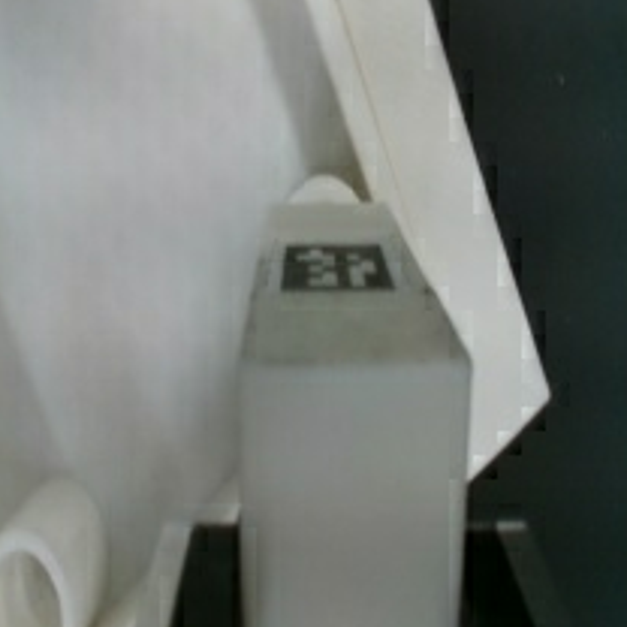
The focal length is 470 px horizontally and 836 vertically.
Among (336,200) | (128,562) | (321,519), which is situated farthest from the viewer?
(128,562)

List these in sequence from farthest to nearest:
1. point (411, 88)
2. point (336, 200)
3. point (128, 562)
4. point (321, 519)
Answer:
point (128, 562) → point (336, 200) → point (411, 88) → point (321, 519)

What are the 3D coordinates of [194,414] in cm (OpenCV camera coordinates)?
(-4.3, 2.0, 17.0)

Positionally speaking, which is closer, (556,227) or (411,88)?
(411,88)

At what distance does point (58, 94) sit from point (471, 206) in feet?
0.448

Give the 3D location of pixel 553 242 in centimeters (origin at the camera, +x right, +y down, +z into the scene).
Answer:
(8.0, -1.3, 16.1)

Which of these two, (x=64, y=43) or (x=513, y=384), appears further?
(x=64, y=43)

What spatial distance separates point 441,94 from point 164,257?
3.81 inches

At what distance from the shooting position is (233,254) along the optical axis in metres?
0.164

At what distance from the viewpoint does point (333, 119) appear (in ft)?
0.520

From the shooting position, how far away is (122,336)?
6.67 inches

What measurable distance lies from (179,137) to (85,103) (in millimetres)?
33

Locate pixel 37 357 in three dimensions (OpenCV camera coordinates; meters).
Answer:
(-0.099, 0.009, 0.172)

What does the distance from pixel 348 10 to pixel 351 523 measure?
0.292 ft

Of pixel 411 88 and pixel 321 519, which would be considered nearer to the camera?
pixel 321 519

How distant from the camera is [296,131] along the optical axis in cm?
16.0

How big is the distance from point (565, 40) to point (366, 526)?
132 mm

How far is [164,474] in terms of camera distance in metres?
0.173

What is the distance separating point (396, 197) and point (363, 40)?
0.026m

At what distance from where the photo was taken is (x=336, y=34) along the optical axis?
130mm

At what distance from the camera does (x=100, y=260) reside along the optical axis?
16.7cm

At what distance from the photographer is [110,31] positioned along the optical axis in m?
0.159

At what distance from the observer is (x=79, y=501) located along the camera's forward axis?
6.87 inches
